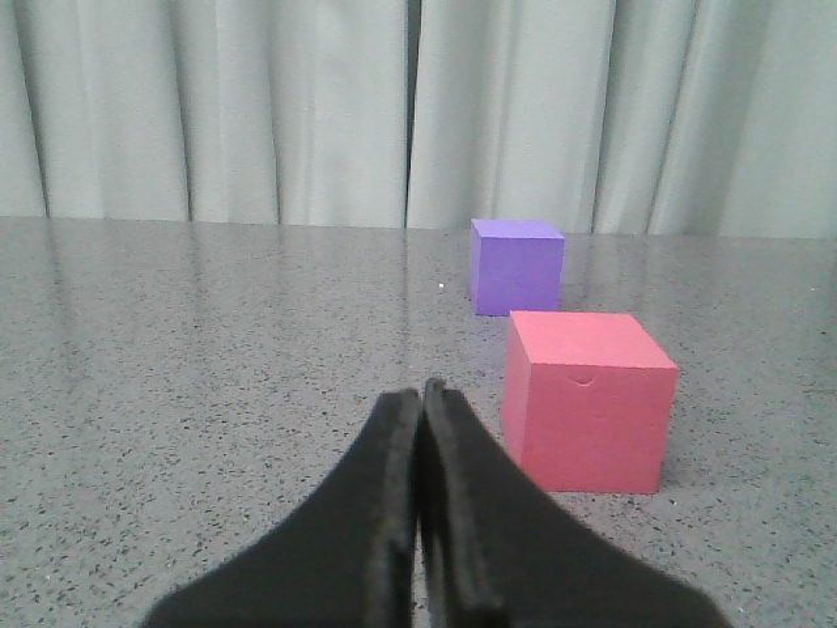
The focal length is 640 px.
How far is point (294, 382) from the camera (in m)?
0.365
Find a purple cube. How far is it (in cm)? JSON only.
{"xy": [515, 254], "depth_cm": 45.8}
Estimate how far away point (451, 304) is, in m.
0.497
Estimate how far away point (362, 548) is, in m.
0.067
